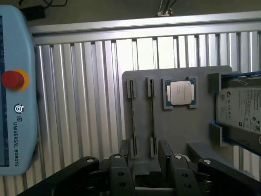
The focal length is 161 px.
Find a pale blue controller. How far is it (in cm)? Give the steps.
Position in the image: (16, 40)
Opposite edges: (19, 9), (19, 175)
Span in pixels = 175 - 9 = 166 px
Real span ≈ 28.6 cm
Distance from the camera = focal length · real span / span in pixels = 161 · 28.6 / 166 = 27.7 cm
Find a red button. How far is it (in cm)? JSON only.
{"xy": [12, 78], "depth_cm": 25.2}
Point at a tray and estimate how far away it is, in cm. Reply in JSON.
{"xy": [179, 130], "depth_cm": 30.7}
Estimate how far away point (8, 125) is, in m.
0.276
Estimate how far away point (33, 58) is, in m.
0.274
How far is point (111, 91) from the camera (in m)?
0.313
